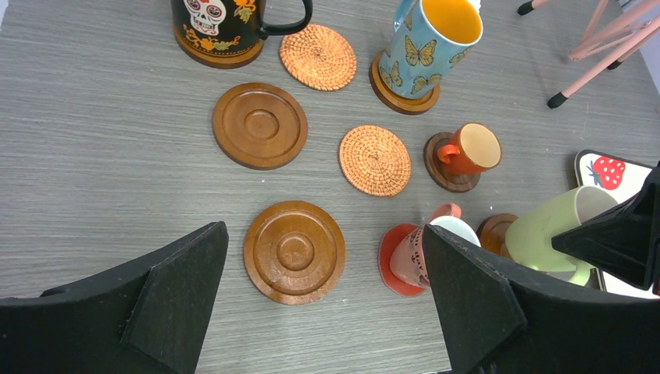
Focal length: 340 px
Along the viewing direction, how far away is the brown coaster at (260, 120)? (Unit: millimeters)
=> 393 mm
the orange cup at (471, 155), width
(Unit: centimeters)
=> 7.1 cm
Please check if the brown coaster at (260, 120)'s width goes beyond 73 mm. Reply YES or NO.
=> YES
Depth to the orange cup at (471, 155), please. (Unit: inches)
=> 15.9 in
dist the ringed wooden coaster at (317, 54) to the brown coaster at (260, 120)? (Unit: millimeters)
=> 133 mm
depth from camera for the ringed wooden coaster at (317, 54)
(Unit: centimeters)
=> 45.3 cm
